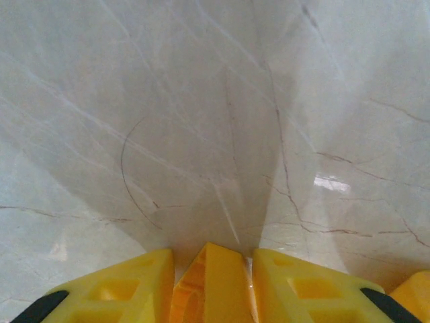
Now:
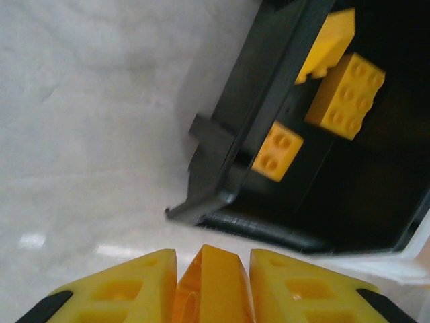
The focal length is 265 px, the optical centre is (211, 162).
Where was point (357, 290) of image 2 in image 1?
on the gripper
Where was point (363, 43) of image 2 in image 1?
out of view
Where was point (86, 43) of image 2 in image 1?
out of view
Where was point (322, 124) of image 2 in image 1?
out of view
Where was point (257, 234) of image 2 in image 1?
moved
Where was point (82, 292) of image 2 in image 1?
on the gripper
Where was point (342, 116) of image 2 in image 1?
out of view
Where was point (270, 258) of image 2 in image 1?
on the gripper
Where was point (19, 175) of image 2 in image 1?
out of view
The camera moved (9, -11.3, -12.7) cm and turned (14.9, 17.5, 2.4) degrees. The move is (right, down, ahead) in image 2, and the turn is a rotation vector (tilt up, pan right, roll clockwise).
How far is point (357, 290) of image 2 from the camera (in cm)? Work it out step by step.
Same point in image 1: it moves with the camera, so can't triangulate
Depth ≈ 6.2 cm
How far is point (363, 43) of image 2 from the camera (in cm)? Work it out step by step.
Same point in image 1: out of view, so can't triangulate
Depth ≈ 18.3 cm
